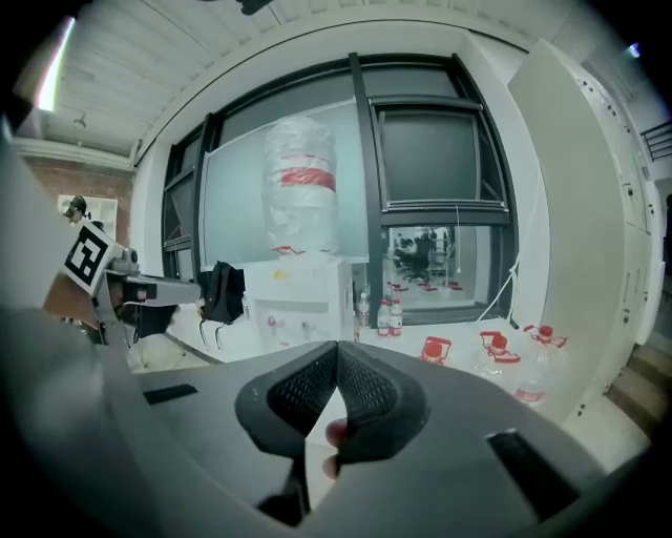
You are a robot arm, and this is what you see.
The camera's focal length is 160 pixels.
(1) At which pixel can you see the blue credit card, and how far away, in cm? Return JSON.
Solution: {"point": null, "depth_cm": null}
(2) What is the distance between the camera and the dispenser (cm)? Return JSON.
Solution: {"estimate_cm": 41.2}
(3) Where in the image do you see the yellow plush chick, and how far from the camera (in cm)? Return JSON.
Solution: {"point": null, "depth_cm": null}
